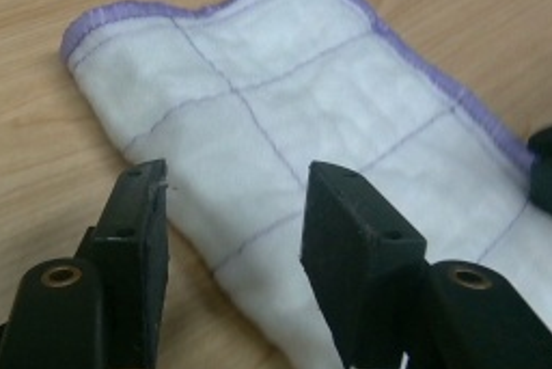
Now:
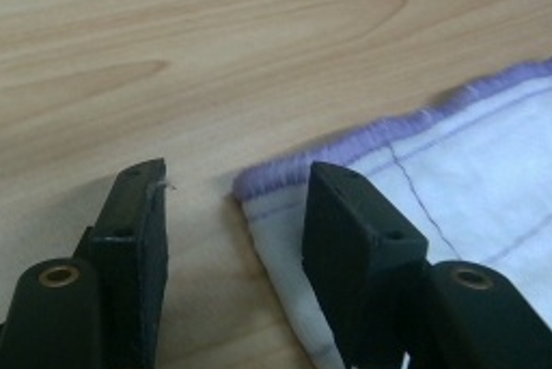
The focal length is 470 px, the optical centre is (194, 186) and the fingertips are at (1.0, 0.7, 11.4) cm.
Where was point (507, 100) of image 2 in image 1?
out of view
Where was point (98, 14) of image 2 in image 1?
out of view
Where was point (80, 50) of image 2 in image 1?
out of view
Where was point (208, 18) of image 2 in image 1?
out of view
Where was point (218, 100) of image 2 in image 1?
[46, 11]
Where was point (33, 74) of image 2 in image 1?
out of view
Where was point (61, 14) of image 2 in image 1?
out of view
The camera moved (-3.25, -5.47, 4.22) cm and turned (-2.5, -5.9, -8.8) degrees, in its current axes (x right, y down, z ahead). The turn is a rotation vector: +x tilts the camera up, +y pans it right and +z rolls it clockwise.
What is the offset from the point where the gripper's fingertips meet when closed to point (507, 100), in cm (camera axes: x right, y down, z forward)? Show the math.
Match in image 1: out of view, so can't triangulate
Estimated depth ~ 15.2 cm
Right of the camera ~ 10.3 cm
Down from the camera ~ -2.8 cm
Offset = (right, down, depth) - fingertips = (10.3, -2.8, 15.2) - (1.0, 0.7, 11.4) = (9.3, -3.5, 3.8) cm
Between the fingers? no
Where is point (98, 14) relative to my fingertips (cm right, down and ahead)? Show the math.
Match in image 1: out of view, so can't triangulate
Estimated depth ~ 13.7 cm
Right of the camera = (x - centre x) * depth / focal length = (98 - 194) * 13.7 / 470 = -2.8 cm
Down from the camera = (y - centre y) * depth / focal length = (14 - 186) * 13.7 / 470 = -5.0 cm
Offset = (right, down, depth) - fingertips = (-2.8, -5.0, 13.7) - (1.0, 0.7, 11.4) = (-3.8, -5.7, 2.3) cm
Between the fingers? no
